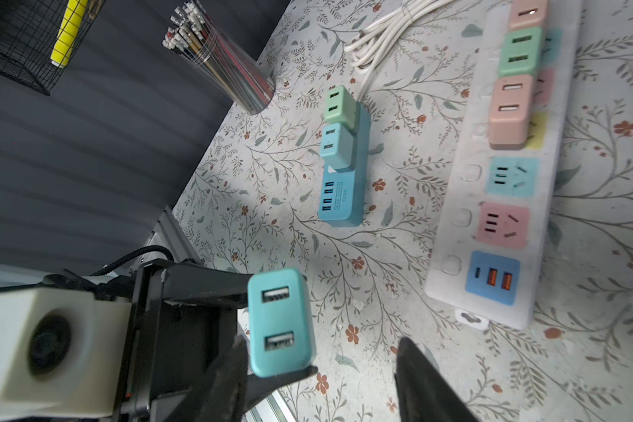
<question>Which side of the photo is the white power strip on, left or right?</question>
<answer>Right</answer>
<question>Which side of the teal socket do I put my fingers on to slide it farther from the gripper, left or right, in the camera view?</question>
<answer>Left</answer>
<question>If you swept your gaze across the photo from one side edge to the other, which edge, left or right, should you start from to reach the teal socket as early as possible?</question>
<answer>Right</answer>
